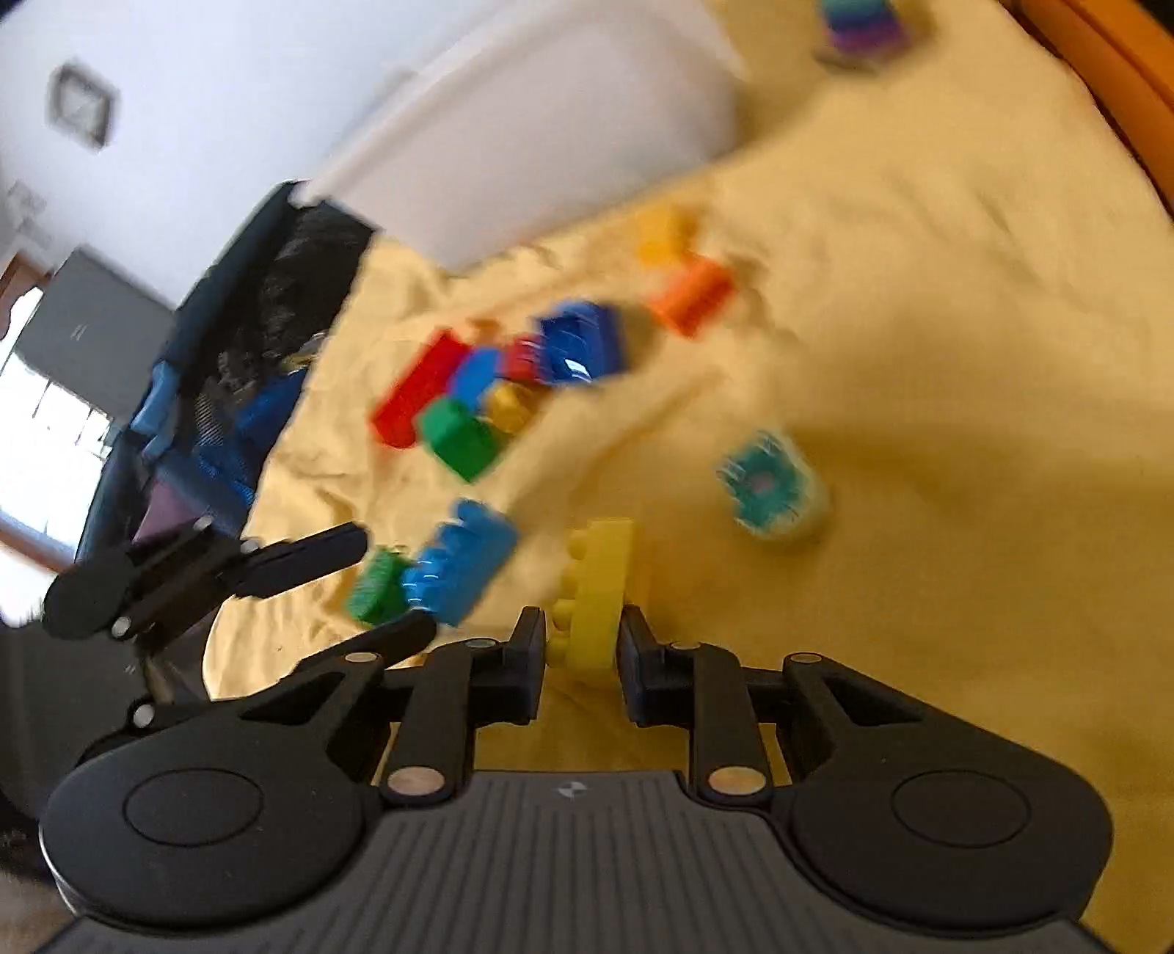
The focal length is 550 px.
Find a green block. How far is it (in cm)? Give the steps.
Location: (458, 439)
Edges: (437, 456), (476, 417)
Apparent span = √((476 − 437)² + (456 − 417)²) = 55 px
Physical span ≈ 2.4 cm
Depth = focal length × physical span / apparent span = 550 × 2.4 / 55 = 24.0 cm
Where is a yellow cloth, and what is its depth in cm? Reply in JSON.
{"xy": [952, 249], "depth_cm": 14.4}
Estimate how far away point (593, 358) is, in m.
0.214
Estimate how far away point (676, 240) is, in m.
0.217
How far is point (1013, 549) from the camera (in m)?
0.106
